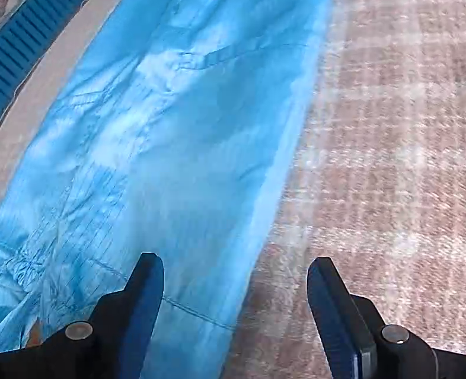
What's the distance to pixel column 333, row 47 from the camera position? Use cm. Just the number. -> 18.9
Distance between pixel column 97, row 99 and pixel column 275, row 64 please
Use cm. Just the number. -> 16.2
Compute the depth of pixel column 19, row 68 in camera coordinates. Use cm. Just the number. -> 166.3
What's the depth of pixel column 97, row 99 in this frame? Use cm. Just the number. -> 28.6
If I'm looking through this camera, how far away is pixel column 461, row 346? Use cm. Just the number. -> 9.6
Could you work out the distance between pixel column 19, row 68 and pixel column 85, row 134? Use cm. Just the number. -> 183.9
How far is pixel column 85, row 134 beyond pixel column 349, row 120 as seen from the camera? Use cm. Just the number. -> 11.2
